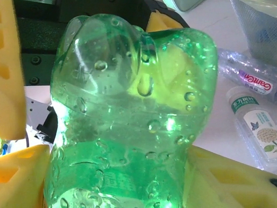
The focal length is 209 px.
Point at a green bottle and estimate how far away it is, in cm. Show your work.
Pixel: (133, 127)
Edges: (55, 109), (207, 119)
Span in pixels = sqrt((207 - 55)^2 + (119 - 109)^2) = 152 px
Physical span: about 4.6 cm
Distance = focal length * physical span / span in pixels = 209 * 4.6 / 152 = 6.3 cm
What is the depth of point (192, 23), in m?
0.626
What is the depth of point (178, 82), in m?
0.059
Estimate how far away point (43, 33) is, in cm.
12.8
